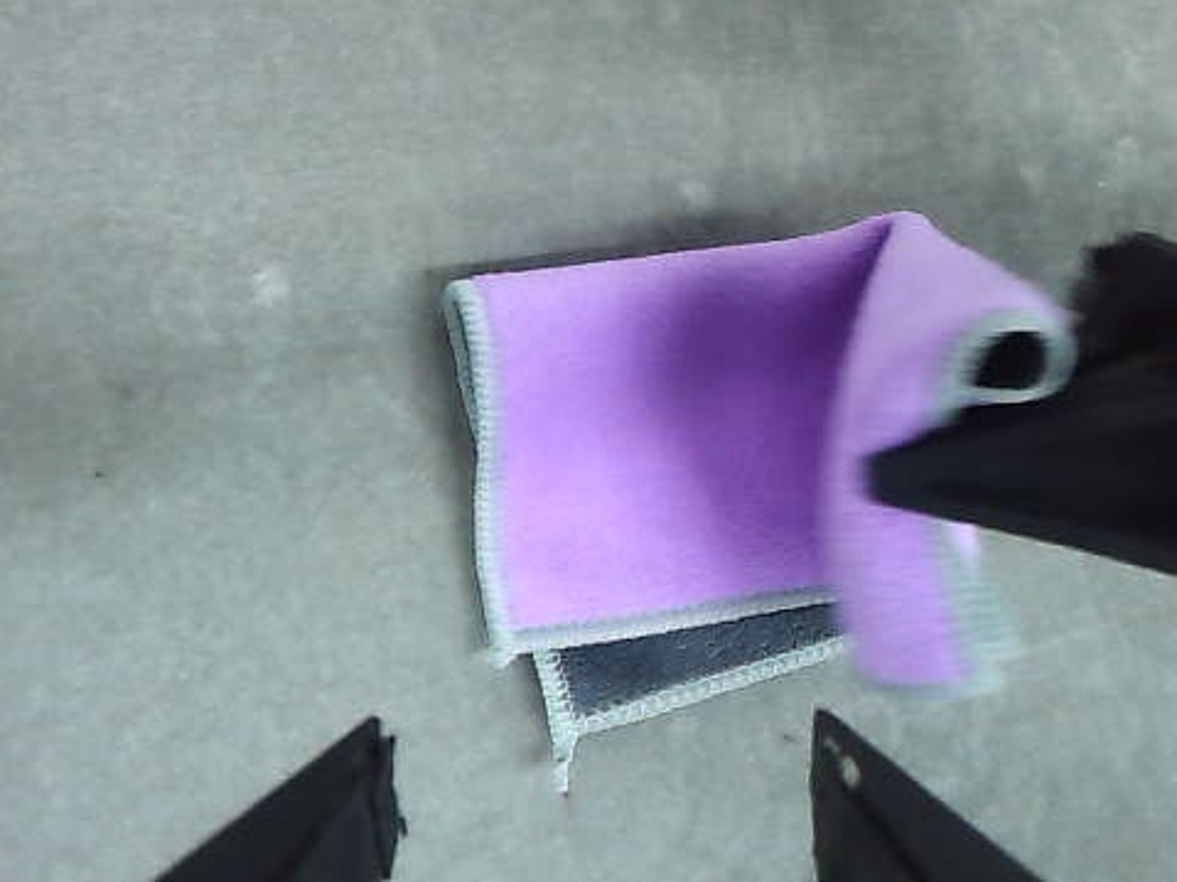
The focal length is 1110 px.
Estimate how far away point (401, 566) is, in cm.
28.6
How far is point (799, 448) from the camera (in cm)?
31.3
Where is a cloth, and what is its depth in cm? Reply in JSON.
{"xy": [669, 453], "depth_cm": 30.1}
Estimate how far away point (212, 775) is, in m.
0.265
